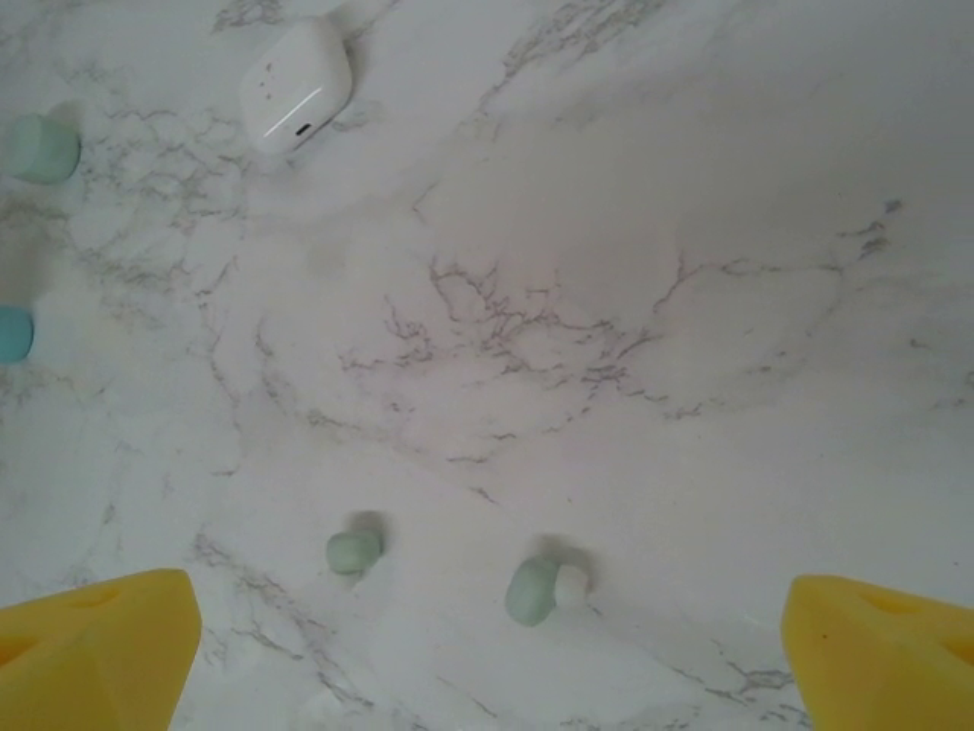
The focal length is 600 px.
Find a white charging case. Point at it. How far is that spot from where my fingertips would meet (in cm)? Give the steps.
Where the fingertips would meet: pixel (489, 598), depth: about 9.3 cm
White charging case: pixel (299, 84), depth: about 24.9 cm
Ahead = object depth - fingertip depth = 24.9 - 9.3 = 15.6 cm
Right of the fingertips: about -7.9 cm
Down from the fingertips: about -15.5 cm
Total distance = sqrt(ahead^2 + right^2 + down^2) = sqrt(15.6^2 + (-7.9)^2 + (-15.5)^2) = 23.4 cm
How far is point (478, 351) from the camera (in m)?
0.213
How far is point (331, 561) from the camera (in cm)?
22.4
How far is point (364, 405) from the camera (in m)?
0.239
